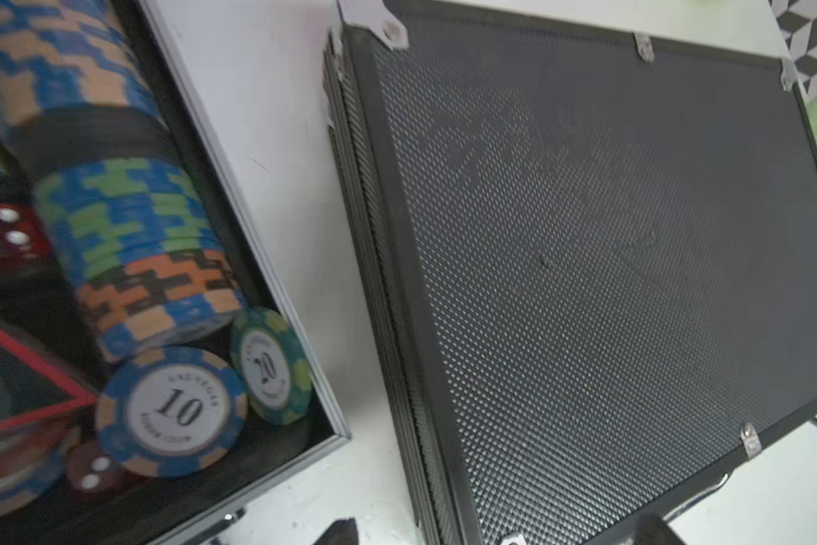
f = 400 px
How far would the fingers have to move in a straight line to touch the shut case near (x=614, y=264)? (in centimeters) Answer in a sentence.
Distance from the claw tips to the shut case near (x=614, y=264) is estimated at 12 cm.
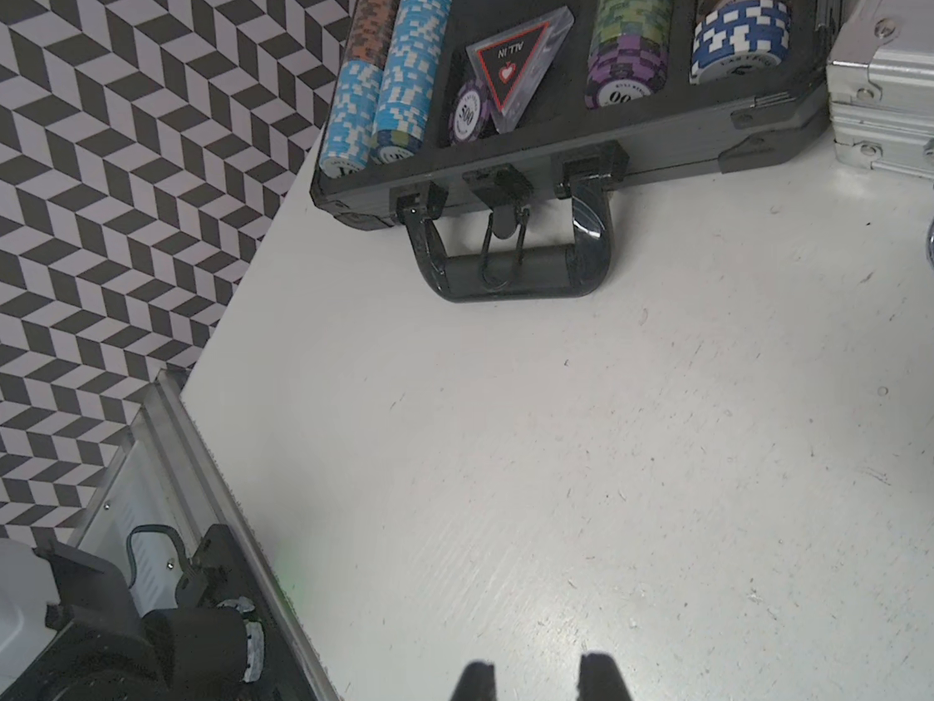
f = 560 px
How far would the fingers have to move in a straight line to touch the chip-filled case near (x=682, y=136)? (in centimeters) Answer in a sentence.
Distance from the claw tips to the chip-filled case near (x=682, y=136) is estimated at 24 cm.
